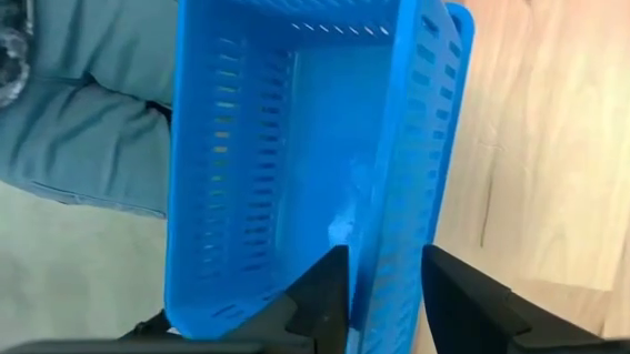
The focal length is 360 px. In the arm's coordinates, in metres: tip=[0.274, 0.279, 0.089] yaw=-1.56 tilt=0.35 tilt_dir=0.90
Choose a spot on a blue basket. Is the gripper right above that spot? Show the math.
Blue basket: at (319, 87)
Going straight down, the gripper lands at: (389, 262)
Offset right in the image: about -0.057 m
Offset up in the image: about 0.069 m
Image right, in the arm's axes = (cos(yaw), sin(yaw)) = (cos(-1.56), sin(-1.56)) = (0.011, -1.000)
Image up, in the arm's axes = (-sin(yaw), cos(yaw)) = (1.000, 0.011)
Move = offset right * image right + offset up * image up = -0.057 * (0.011, -1.000) + 0.069 * (1.000, 0.011) = (0.068, 0.058) m
New position = tip + move = (0.274, 0.279) + (0.068, 0.058) = (0.342, 0.337) m
Distance to move = sqrt(0.068^2 + 0.058^2) = 0.089 m
Lined up (within 0.02 m)? 0.089 >= 0.02, so no
